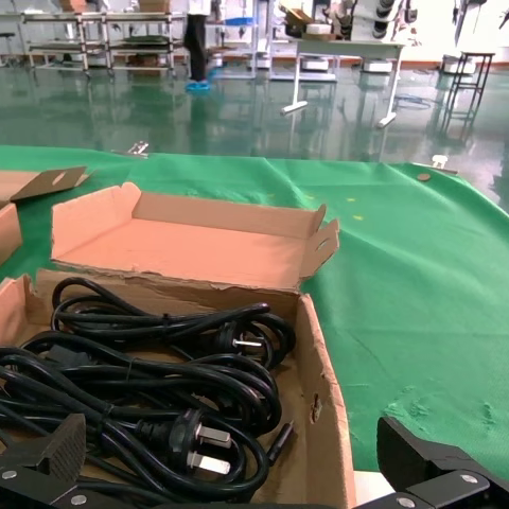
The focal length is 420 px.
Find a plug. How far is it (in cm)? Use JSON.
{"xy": [179, 437], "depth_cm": 23.0}
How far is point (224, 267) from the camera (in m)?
0.416
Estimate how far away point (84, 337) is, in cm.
31.3
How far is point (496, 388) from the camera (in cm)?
29.5
